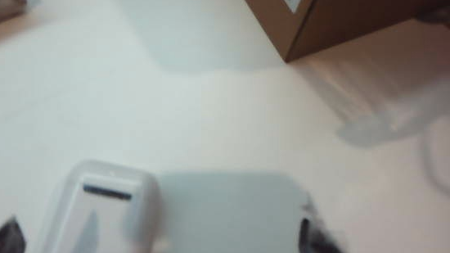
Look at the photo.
Where does the earphone case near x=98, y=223 sit, left or right, with respect to the gripper? -> left
If the gripper moves 2 centimeters in the direction it points, is it still short of the earphone case, or not? Return a boolean. -> True
